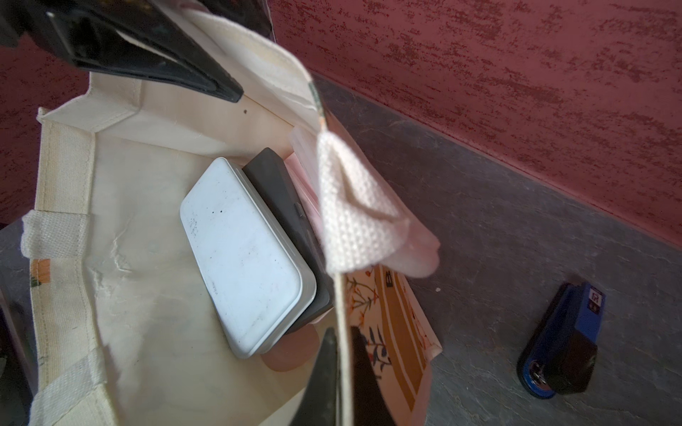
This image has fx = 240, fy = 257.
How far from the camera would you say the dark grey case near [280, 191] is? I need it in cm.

26.8 cm

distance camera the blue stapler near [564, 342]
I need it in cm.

27.2 cm

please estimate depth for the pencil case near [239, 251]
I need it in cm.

23.3 cm

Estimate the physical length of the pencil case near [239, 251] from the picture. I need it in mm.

195 mm

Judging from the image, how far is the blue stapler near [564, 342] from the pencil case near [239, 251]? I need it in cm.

37.1 cm

